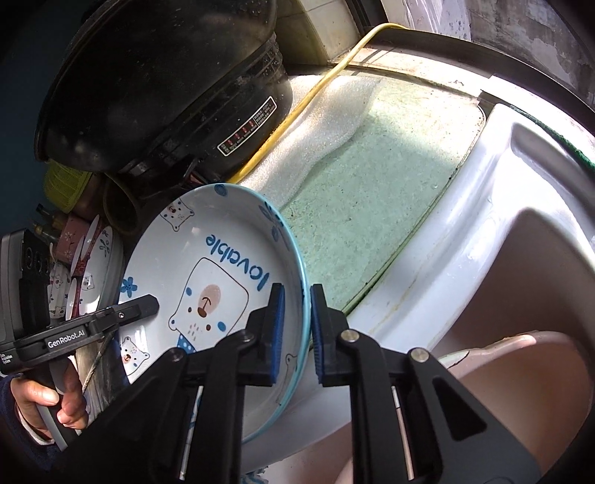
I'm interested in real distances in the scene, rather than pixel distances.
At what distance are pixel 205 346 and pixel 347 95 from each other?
231 mm

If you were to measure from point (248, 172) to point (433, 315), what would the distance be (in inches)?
7.20

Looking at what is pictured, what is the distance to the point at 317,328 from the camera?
8.1 centimetres

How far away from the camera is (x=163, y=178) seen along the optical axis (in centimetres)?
16.6

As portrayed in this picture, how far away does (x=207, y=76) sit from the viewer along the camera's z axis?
0.115m

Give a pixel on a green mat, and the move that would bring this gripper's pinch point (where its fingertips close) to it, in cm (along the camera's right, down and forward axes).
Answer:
(372, 194), offset (5.0, -6.6, 1.5)

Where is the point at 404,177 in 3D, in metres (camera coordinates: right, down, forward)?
(0.073, -0.041, 0.138)

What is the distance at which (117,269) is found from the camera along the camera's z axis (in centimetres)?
24.3

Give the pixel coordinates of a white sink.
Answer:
[521, 209]

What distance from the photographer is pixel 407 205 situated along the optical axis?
13.0cm

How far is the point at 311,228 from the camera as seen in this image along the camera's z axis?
154 mm

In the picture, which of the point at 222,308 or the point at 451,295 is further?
the point at 222,308

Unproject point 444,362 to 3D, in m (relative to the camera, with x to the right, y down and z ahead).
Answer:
(0.108, 0.091, 0.122)

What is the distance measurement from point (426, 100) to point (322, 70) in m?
0.158

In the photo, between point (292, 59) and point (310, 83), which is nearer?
point (310, 83)

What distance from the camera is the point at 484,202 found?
10.6 cm

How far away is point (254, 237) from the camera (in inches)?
5.89

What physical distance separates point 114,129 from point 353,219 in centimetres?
17.2

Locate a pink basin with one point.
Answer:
(528, 391)
